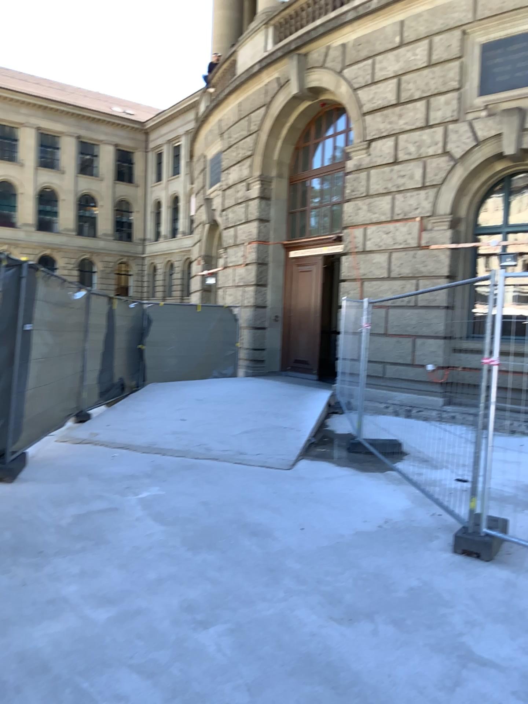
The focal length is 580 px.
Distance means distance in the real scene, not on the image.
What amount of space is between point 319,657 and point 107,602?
44.9 inches

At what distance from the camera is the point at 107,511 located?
4.48 metres

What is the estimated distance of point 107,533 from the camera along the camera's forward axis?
402 cm

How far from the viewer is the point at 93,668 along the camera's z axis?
2471 millimetres

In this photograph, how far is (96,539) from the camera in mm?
3912

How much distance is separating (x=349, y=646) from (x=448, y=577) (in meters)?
1.15

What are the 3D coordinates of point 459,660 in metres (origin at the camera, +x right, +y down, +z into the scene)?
(0.89, 1.43, 2.70)

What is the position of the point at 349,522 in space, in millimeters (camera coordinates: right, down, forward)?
(656, 1346, 4562)

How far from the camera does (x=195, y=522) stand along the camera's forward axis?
4.34 meters

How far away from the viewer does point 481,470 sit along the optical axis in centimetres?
412

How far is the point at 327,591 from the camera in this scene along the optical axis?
10.9 ft

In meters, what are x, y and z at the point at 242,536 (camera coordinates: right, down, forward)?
(-0.16, 1.31, 4.11)

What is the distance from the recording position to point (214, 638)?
108 inches

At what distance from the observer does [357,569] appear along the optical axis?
3.67 m
